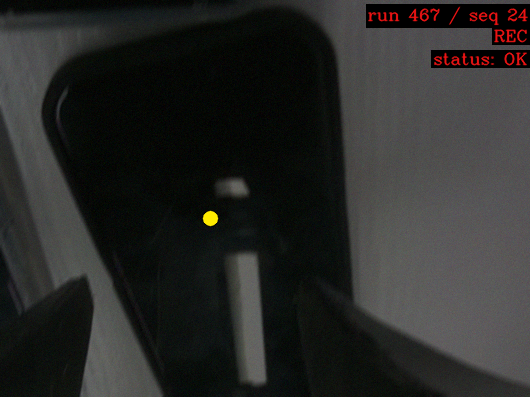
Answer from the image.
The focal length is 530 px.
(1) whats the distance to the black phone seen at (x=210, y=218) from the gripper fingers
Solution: approximately 2.2 centimetres
